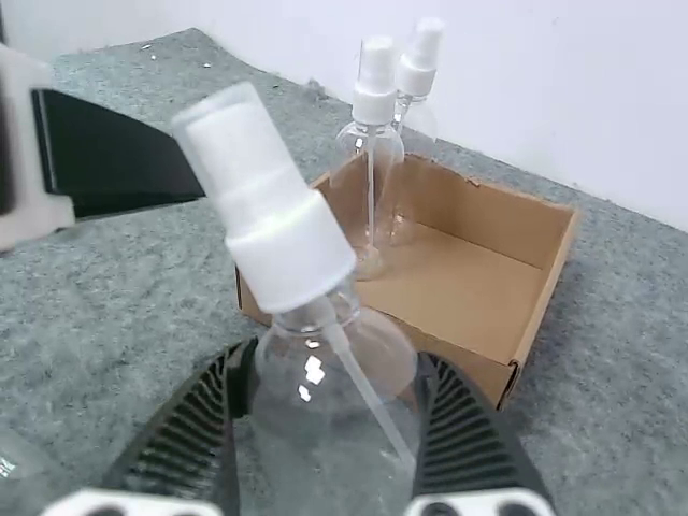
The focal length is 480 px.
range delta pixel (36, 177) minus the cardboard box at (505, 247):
-9.9 in.
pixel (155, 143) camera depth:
5.5 in.
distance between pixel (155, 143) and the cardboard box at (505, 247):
10.8 in.
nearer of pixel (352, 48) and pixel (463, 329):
Pixel (463, 329).
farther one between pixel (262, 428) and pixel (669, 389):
Pixel (669, 389).
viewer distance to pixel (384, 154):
11.5 in.
